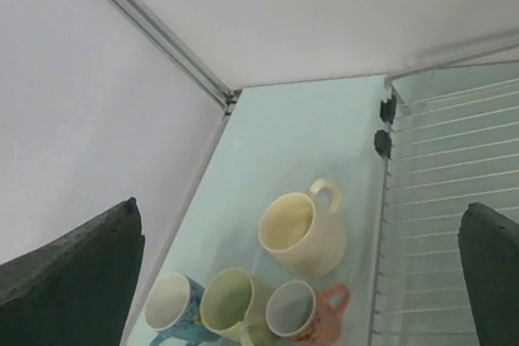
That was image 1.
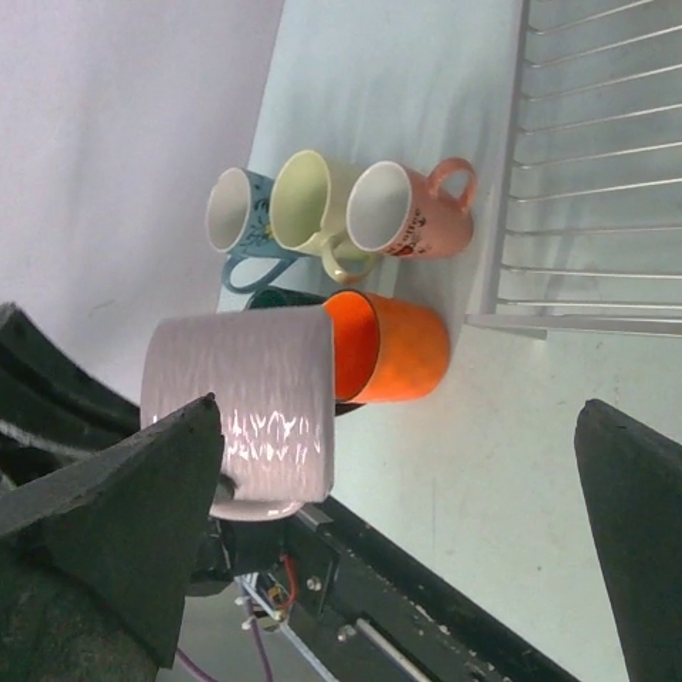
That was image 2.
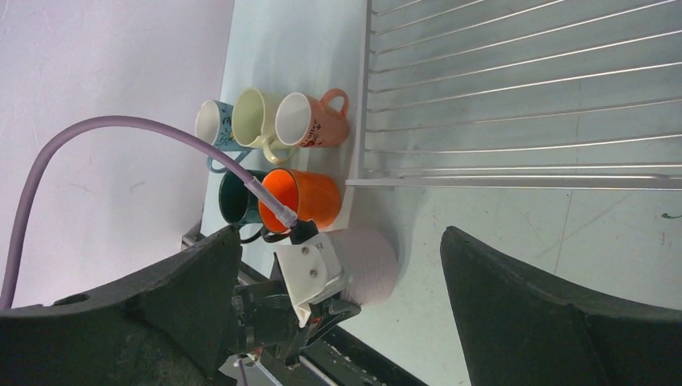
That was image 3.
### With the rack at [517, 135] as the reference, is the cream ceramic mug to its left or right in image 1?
left

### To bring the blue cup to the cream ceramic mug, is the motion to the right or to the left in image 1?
right

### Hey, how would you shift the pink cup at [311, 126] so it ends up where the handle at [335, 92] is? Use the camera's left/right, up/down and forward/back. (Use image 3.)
29 mm to the right, 42 mm up, 1 mm forward

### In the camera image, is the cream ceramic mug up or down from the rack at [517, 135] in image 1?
down

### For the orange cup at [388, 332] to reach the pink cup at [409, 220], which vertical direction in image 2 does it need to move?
up

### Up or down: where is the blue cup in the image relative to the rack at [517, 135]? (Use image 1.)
down

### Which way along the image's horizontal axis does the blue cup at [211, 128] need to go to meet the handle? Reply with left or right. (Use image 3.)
right

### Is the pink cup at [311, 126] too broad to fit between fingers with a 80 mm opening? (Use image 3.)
nope

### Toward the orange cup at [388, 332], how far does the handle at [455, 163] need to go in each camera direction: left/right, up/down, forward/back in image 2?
48 mm to the left, 121 mm down, 16 mm forward

